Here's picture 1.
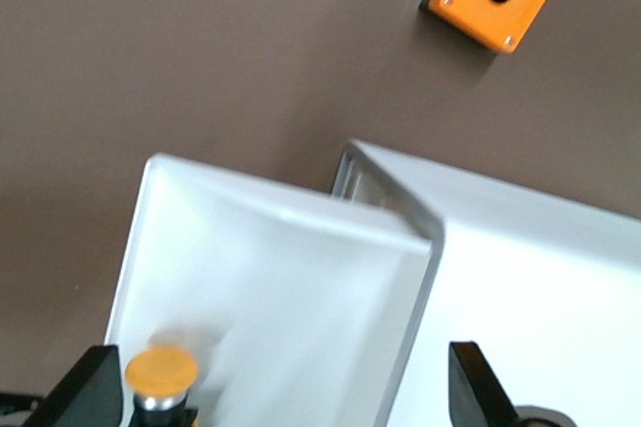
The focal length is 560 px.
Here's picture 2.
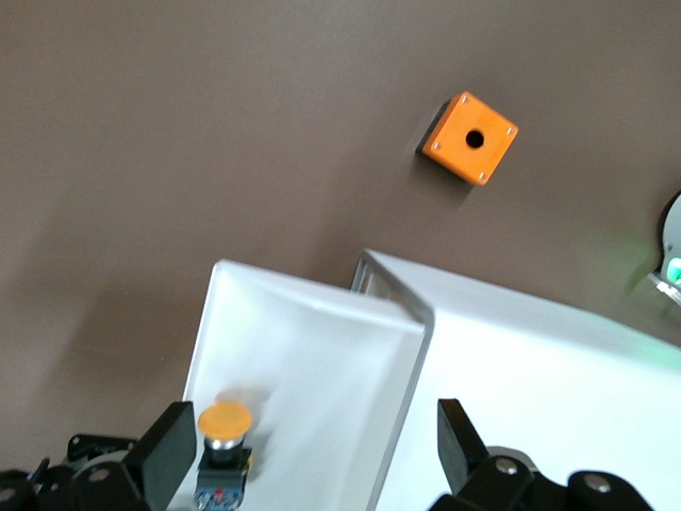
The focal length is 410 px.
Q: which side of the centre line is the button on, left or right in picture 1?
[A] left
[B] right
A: A
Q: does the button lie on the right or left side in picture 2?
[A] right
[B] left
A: B
